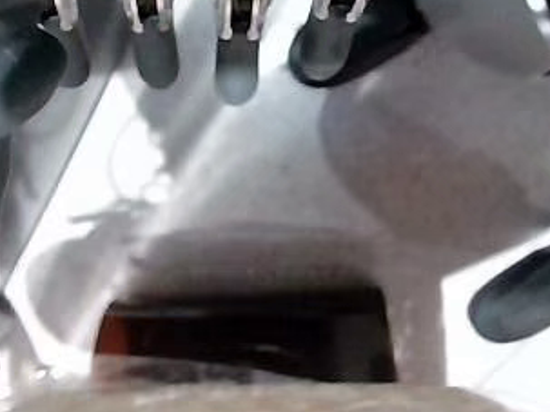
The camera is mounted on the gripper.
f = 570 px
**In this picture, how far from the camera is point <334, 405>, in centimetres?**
30.0

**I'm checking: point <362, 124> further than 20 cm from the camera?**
yes

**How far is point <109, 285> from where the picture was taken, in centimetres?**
60.4

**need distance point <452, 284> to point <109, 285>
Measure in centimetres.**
34.8

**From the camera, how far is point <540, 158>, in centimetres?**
58.4

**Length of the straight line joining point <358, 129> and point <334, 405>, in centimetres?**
33.1

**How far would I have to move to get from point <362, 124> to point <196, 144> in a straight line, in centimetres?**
16.0

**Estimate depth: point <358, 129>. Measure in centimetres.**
57.8

